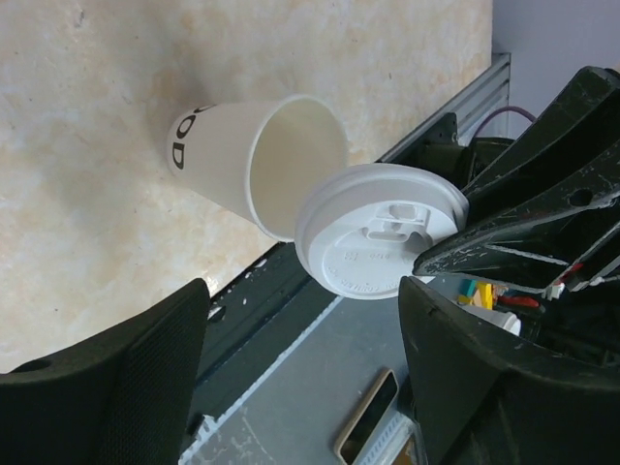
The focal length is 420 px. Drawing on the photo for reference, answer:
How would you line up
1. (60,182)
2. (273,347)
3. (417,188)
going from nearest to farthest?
(417,188) → (60,182) → (273,347)

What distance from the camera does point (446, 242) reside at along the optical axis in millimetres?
206

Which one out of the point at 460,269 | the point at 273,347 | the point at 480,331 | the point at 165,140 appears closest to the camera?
the point at 480,331

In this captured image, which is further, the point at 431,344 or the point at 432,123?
the point at 432,123

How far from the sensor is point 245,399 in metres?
0.43

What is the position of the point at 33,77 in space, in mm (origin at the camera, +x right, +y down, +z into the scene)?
(-156, -88, 232)

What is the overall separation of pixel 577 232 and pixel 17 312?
0.32 metres

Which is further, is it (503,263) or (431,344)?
(503,263)

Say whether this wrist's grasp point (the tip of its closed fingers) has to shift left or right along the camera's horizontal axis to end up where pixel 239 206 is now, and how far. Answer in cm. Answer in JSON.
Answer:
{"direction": "left", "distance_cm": 3.8}

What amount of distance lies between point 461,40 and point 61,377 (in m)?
0.65

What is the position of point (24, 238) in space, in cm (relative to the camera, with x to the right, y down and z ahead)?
(-17.4, 0.4, 25.0)

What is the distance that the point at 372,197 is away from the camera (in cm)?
19.2

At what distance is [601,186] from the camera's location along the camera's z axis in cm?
18.0

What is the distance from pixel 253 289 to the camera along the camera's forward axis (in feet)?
1.33

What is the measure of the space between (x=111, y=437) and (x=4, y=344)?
243mm

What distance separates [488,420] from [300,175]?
0.769ft

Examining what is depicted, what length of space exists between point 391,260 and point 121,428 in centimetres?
16.4

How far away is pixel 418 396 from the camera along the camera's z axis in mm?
123

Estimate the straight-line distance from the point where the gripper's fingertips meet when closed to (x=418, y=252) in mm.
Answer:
89

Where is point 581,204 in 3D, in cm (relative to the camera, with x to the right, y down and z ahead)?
(11.9, -1.2, 18.4)

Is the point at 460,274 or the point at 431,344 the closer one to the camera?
the point at 431,344

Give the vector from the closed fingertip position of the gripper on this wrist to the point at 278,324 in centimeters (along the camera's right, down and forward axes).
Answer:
(-3.1, 7.7, 29.0)

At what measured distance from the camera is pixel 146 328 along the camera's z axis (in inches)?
3.70

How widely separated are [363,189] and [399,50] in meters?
0.36

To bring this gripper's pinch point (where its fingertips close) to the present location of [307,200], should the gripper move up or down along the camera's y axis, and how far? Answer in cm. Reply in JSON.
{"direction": "up", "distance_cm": 3.5}

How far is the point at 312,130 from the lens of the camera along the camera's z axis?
0.28 metres

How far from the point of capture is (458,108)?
0.63 m
